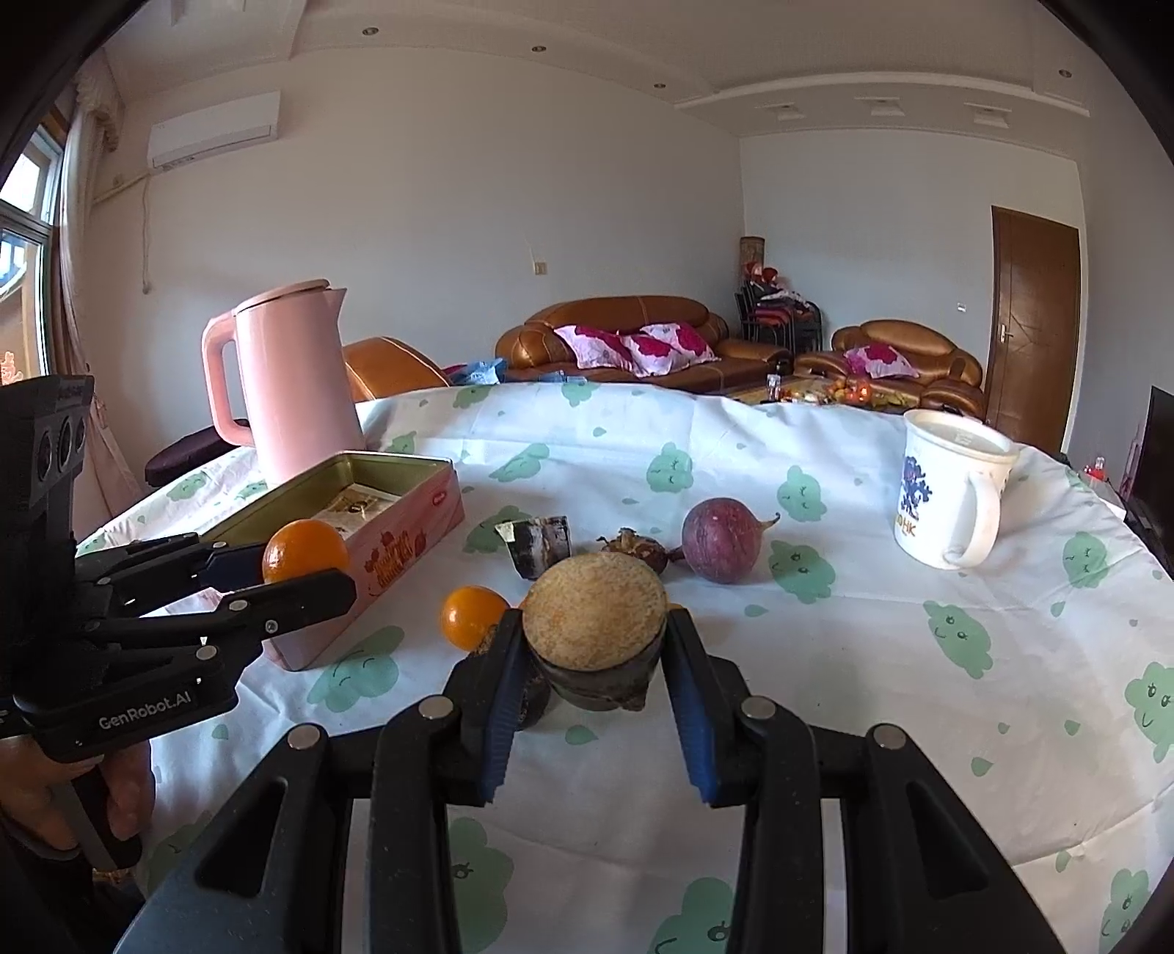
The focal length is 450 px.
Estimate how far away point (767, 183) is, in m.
3.451
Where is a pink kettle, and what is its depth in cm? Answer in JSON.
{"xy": [299, 405], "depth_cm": 40.4}
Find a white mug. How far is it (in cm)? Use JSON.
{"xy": [955, 472], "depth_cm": 22.3}
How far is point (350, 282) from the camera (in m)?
2.043
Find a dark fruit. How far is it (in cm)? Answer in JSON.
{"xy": [719, 534], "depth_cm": 24.8}
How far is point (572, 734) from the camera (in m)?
0.177
